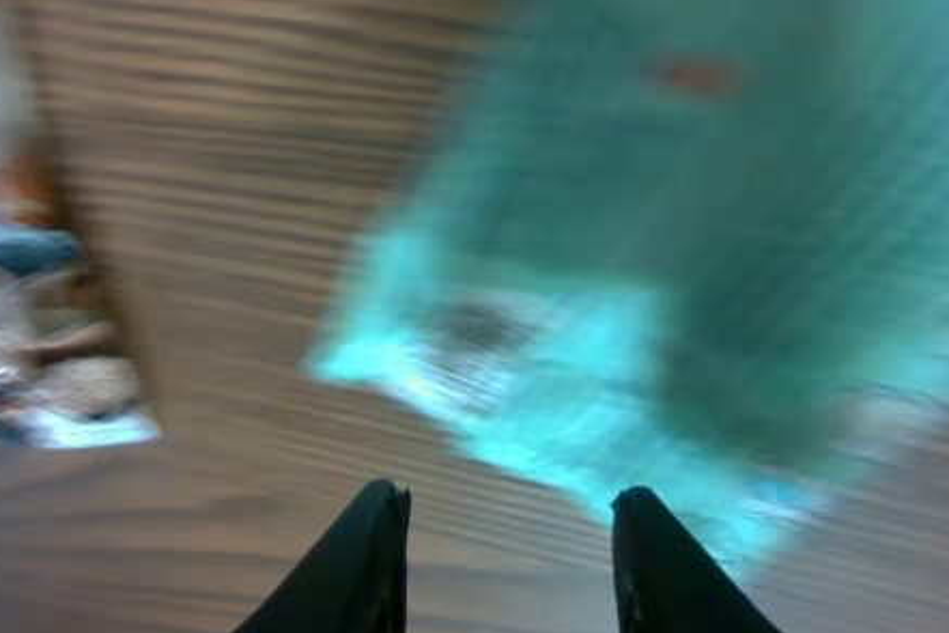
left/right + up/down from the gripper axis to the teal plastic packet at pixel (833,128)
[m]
0.04 meters to the right and 0.05 meters up.
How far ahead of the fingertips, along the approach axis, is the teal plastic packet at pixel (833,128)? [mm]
27 millimeters.
